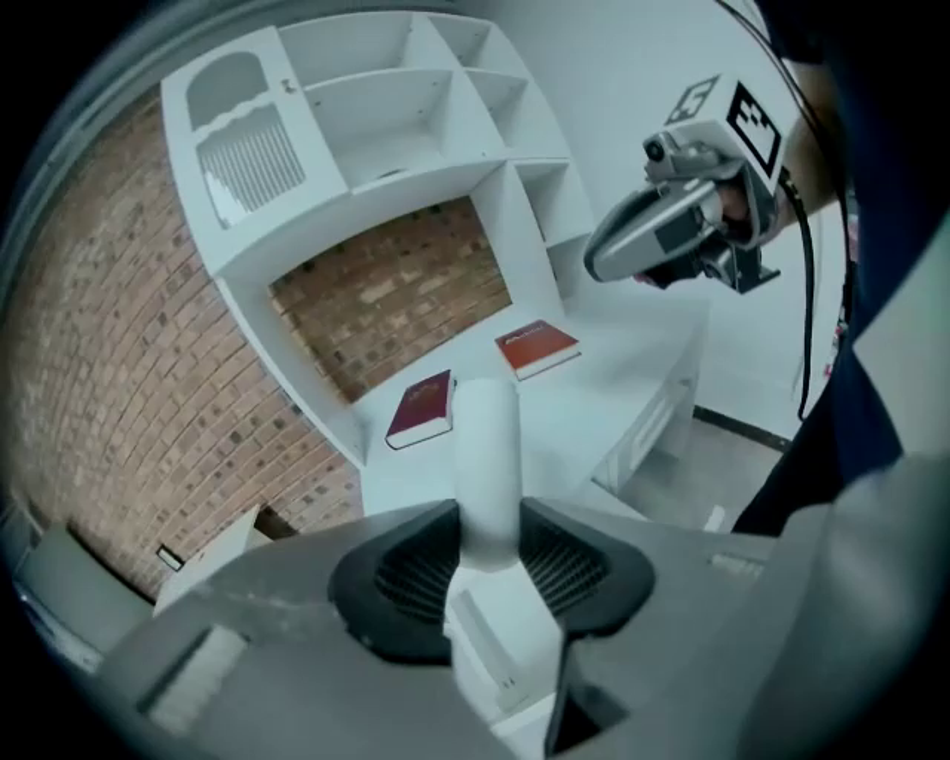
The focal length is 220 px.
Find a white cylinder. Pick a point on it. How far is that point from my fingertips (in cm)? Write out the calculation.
Where the fingertips would meet: at (493, 486), depth ≈ 11.0 cm
White cylinder: at (486, 423), depth ≈ 10.1 cm
Forward = object depth - fingertip depth = 10.1 - 11.0 = -0.9 cm
Right of the fingertips ≈ -0.4 cm
Down from the fingertips ≈ -3.5 cm
Straight-line distance = √(forward² + right² + down²) = √((-0.9)² + (-0.4)² + (-3.5)²) = 3.6 cm
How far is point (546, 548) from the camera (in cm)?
8.3
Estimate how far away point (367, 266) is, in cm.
60.7
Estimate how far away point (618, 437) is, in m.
0.30
